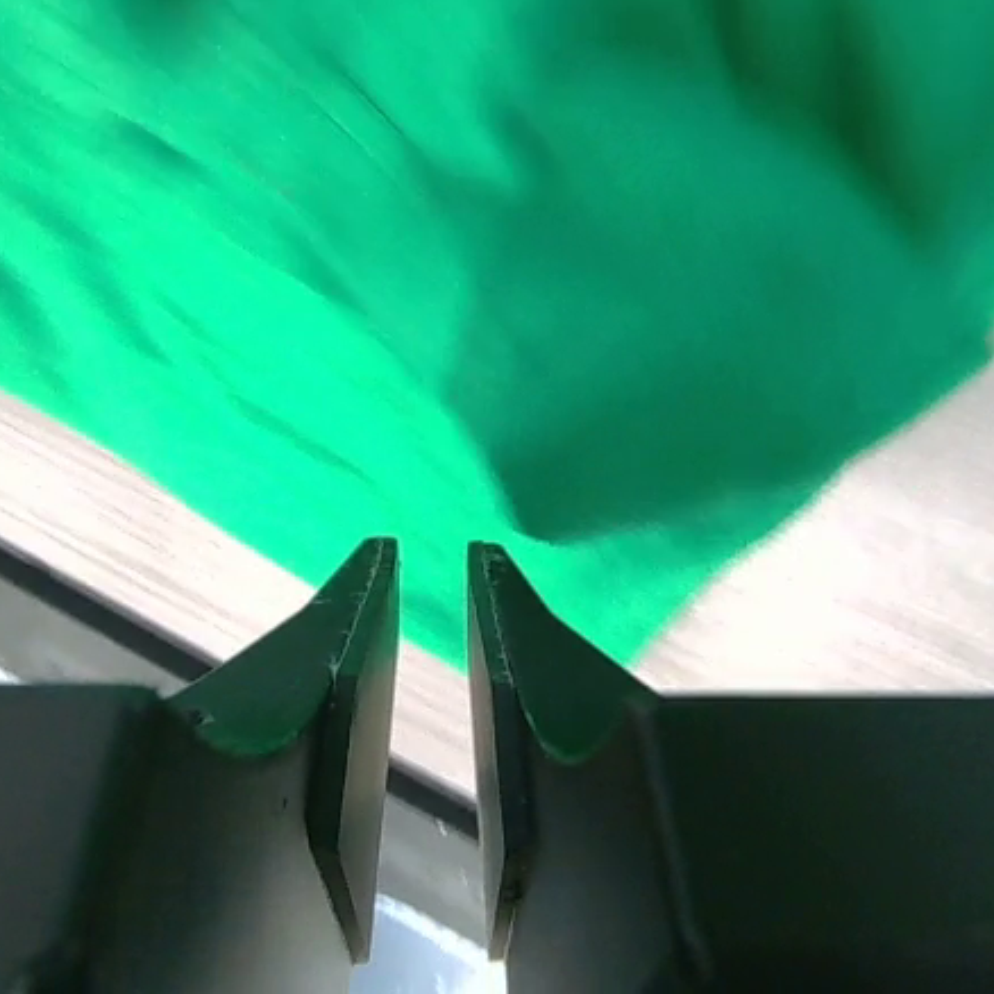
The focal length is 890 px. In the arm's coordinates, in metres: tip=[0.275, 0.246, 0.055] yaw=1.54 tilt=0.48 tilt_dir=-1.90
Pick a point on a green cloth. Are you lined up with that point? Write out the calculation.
Green cloth: pixel (548, 232)
Where the gripper would land: (525, 409)
Error right in the image ~ 0.001 m
Error up in the image ~ 0.039 m
Image right, in the arm's axes = (cos(yaw), sin(yaw)) = (cos(1.54), sin(1.54)) = (0.031, 1.000)
Image up, in the arm's axes = (-sin(yaw), cos(yaw)) = (-1.000, 0.031)
Move = error right * image right + error up * image up = 0.001 * (0.031, 1.000) + 0.039 * (-1.000, 0.031) = (-0.039, 0.002) m
Goal = tip + move = (0.275, 0.246) + (-0.039, 0.002) = (0.236, 0.248) m
Length of the move = sqrt((-0.039)**2 + 0.002**2) = 0.039 m
Lined up (within 0.02 m)? 0.039 >= 0.02, so no
